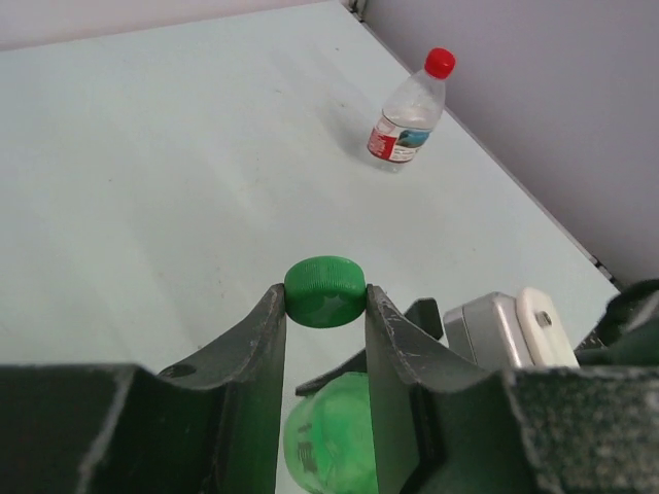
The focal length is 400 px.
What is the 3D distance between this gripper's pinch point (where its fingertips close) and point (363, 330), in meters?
0.300

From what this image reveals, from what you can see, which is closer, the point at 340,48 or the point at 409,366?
the point at 409,366

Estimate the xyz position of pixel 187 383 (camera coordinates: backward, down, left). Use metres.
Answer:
(-0.068, 0.023, 0.025)

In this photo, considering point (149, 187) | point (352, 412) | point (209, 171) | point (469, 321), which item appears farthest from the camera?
point (209, 171)

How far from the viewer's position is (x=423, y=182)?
0.577 metres

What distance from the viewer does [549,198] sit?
670mm

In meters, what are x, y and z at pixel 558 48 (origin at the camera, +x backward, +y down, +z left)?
(-0.570, -0.288, -0.323)

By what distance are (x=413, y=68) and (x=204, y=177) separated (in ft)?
1.628

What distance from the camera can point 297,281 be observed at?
0.137 metres

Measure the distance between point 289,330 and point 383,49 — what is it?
0.550m

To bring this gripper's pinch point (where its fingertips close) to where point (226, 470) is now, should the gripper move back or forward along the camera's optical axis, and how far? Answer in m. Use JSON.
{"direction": "back", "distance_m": 0.082}

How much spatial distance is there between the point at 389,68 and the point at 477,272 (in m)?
0.394

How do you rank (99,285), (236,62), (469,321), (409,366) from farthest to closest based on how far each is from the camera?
(236,62) > (99,285) > (469,321) > (409,366)

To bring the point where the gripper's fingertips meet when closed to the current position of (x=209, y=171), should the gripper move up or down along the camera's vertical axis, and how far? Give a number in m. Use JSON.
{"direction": "up", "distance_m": 0.113}

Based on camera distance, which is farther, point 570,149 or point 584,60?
point 570,149

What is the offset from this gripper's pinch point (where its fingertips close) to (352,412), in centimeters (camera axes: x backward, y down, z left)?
(-3.1, 5.5, -1.1)

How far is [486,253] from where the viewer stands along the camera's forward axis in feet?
1.780

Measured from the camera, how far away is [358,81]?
650 millimetres

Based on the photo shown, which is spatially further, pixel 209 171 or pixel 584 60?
pixel 584 60

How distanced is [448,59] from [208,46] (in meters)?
0.362

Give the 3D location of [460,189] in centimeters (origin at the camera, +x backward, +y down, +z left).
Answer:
(-59.1, -8.9, -18.8)

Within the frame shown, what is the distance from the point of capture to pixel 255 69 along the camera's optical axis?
598 millimetres

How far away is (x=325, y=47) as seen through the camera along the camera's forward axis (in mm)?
672

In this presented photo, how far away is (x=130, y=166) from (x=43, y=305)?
0.583 feet

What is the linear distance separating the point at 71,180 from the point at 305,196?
25.9 centimetres

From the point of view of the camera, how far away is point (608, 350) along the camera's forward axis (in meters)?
0.188

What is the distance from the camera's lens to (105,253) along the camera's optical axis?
0.402 meters
